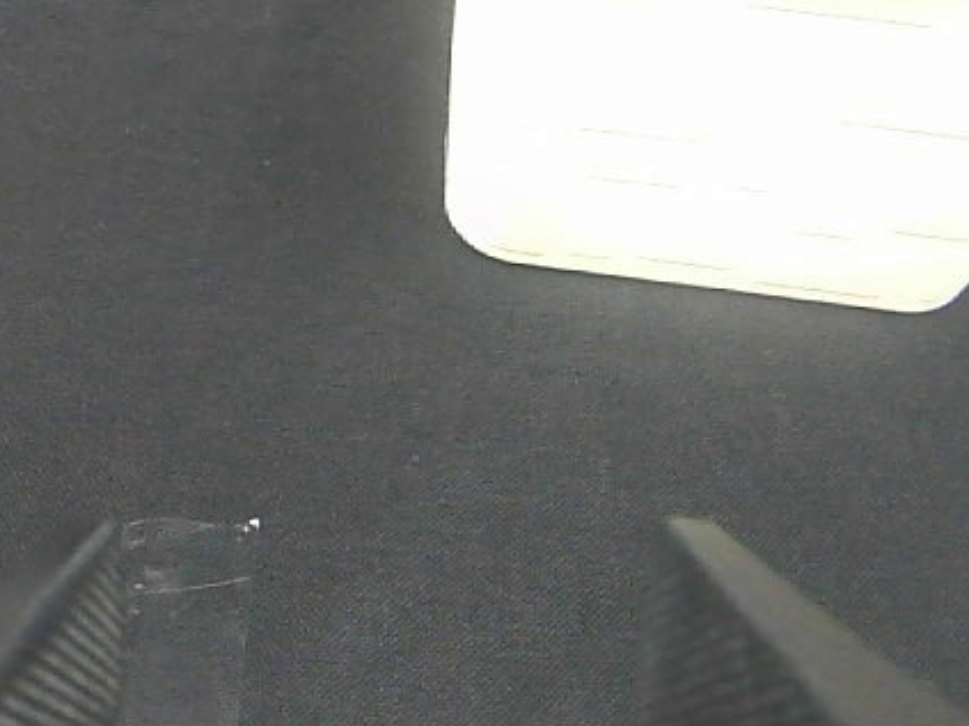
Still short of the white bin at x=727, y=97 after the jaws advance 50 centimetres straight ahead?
no
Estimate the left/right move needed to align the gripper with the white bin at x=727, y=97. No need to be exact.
Probably 5 inches to the right.
